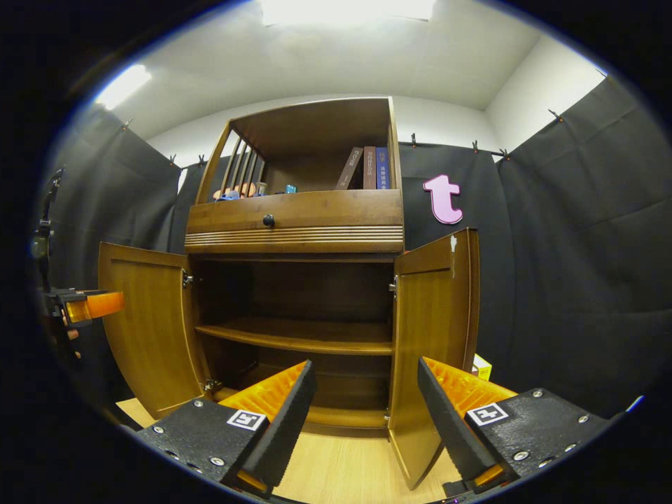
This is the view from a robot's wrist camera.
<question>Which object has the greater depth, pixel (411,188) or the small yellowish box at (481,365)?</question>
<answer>The more distant is pixel (411,188).</answer>
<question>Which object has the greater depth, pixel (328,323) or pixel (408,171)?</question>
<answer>The more distant is pixel (408,171).</answer>
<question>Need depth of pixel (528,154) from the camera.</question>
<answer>I'd say 75.2 cm.</answer>
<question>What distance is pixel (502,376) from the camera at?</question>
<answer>76.4 cm, roughly.</answer>
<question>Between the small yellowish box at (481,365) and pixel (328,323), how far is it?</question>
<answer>Close to 51.3 cm.</answer>
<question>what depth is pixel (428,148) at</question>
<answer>Pixel (428,148) sits about 108.0 cm away.</answer>
